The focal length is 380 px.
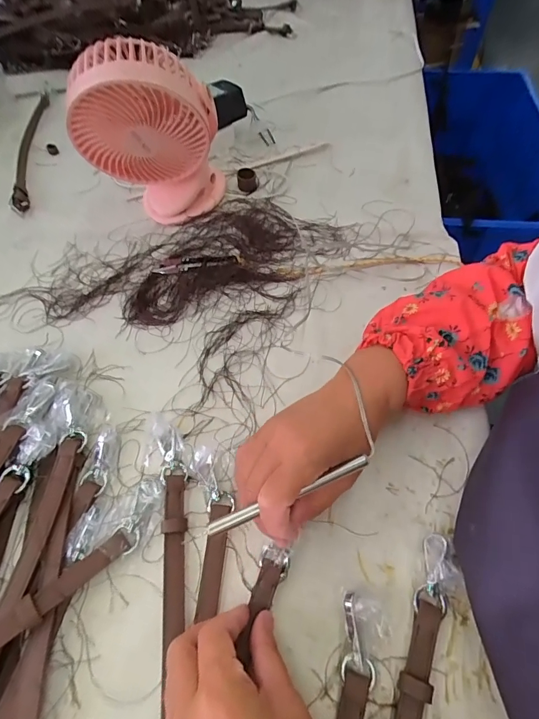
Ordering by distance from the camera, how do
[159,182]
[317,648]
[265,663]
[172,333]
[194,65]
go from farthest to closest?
1. [194,65]
2. [159,182]
3. [172,333]
4. [317,648]
5. [265,663]

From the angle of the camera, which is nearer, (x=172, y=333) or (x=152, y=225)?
(x=172, y=333)

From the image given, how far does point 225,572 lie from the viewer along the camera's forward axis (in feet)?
0.97

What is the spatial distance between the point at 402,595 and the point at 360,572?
3.2 centimetres

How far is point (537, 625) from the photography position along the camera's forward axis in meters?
0.21

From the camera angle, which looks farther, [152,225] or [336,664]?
[152,225]

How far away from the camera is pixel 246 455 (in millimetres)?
298

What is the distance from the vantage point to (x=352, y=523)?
309mm

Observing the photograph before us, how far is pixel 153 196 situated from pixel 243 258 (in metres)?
0.14

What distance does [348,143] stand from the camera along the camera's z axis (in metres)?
0.62

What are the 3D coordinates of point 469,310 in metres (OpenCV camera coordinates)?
(0.167, -0.041, 0.321)

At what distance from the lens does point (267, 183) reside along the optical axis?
514mm

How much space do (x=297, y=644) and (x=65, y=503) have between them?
0.21 m

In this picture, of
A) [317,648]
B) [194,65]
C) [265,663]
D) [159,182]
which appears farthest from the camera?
[194,65]

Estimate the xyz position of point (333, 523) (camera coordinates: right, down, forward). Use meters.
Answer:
(0.051, 0.130, 0.307)

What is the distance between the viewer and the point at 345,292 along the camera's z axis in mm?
428

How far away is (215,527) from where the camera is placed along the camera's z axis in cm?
25.8

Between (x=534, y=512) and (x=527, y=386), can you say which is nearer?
(x=534, y=512)

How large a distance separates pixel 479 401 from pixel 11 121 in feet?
2.42

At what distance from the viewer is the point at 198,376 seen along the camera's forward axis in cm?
38.1

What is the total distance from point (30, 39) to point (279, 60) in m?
0.46

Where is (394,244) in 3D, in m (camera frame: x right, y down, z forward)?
(0.148, -0.135, 0.454)

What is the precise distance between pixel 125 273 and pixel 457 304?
35.6 centimetres
